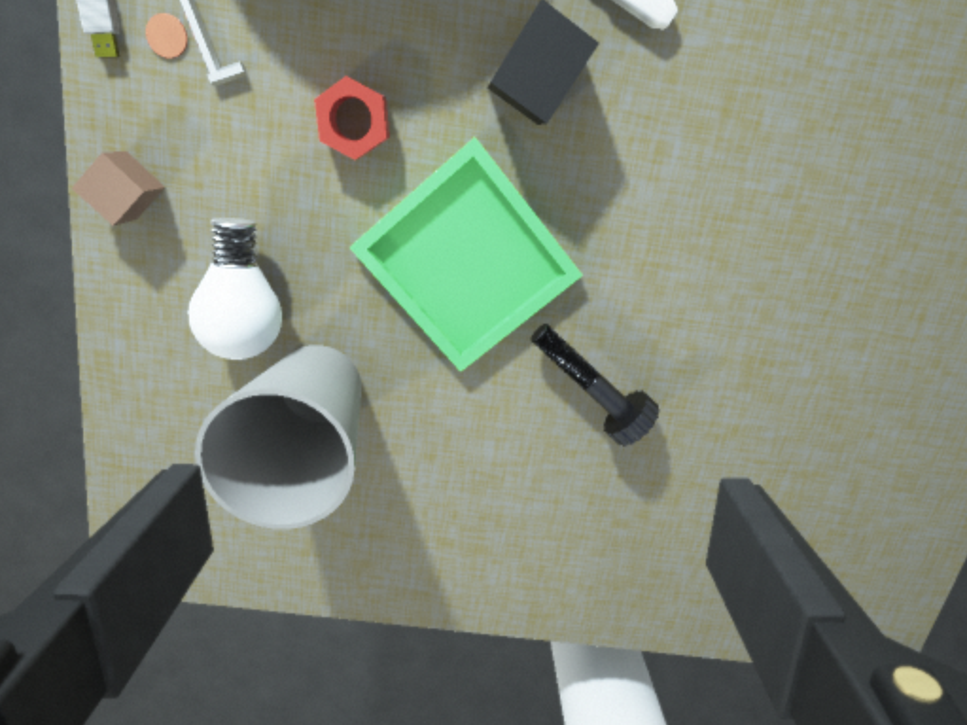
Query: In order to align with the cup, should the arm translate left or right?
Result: Left
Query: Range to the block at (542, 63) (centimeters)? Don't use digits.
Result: Thirty-three centimetres
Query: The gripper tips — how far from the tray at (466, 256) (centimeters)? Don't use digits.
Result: Thirty-one centimetres
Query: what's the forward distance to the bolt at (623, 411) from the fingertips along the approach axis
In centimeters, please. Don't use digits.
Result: Twenty-eight centimetres
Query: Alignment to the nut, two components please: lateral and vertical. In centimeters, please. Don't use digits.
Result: Left nine centimetres, up seven centimetres
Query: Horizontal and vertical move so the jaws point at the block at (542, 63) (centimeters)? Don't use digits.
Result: Right three centimetres, up ten centimetres
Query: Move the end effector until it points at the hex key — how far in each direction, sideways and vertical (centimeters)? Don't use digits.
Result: Left sixteen centimetres, up eleven centimetres
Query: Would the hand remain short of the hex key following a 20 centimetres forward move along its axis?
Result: Yes
